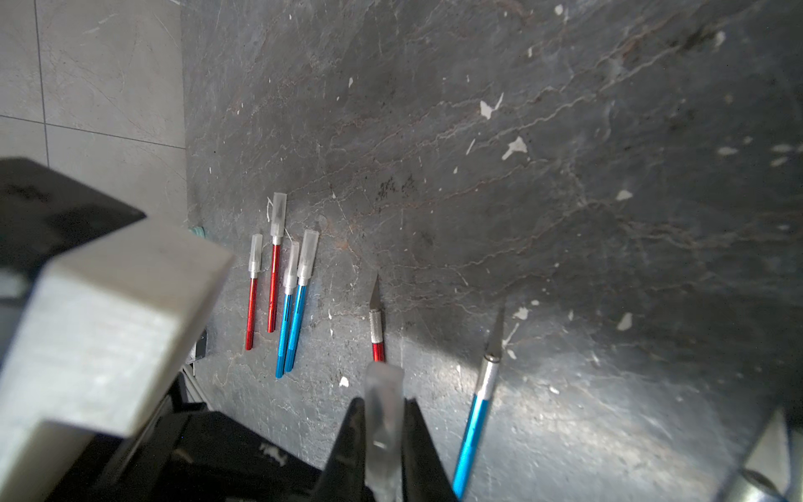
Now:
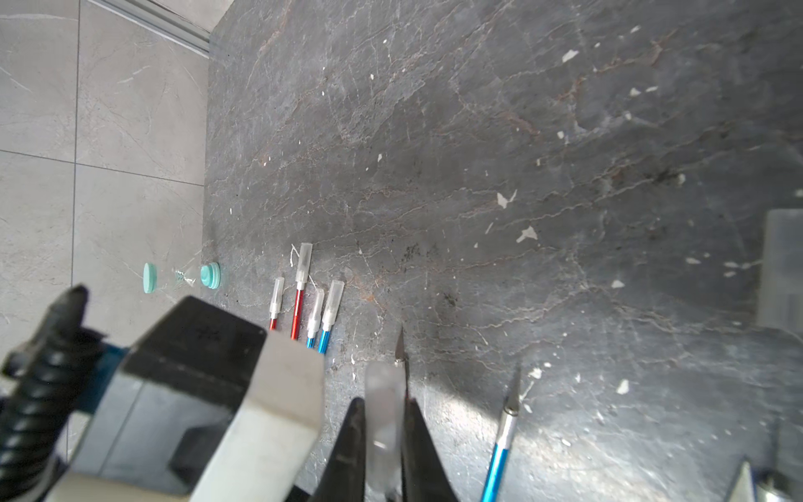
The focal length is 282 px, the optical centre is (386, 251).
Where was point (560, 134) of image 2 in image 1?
[558, 10]
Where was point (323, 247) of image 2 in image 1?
[298, 195]
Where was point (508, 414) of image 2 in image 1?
[489, 361]
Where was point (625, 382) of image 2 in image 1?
[628, 315]
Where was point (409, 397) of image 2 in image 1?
[386, 350]
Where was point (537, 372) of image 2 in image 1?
[523, 312]
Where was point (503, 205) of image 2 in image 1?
[487, 115]
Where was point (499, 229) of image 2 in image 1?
[483, 145]
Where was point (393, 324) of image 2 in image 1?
[368, 273]
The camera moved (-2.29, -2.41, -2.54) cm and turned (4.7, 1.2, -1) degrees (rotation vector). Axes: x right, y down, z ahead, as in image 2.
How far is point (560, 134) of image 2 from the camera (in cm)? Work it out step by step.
In image 1: (558, 10)
Lens distortion: small, but non-square pixels can throw off triangulation
Depth by eye ≈ 15.2 cm
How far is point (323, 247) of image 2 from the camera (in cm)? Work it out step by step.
In image 1: (298, 195)
Lens distortion: small
Without the rotation = (298, 195) rotated by (-4.7, -1.2, 1) degrees = (293, 217)
Parallax in x = 293 − 323 = -30 px
Pixels from centre = 293 − 386 = -93 px
Depth = (focal length × move right − pixels from centre × move ahead) / parallax = (282 × (-2.29) − (-93) × (-2.54)) / (-30) = (-645.78 − 236.22) / (-30) = -882 / (-30) = 29.4 cm
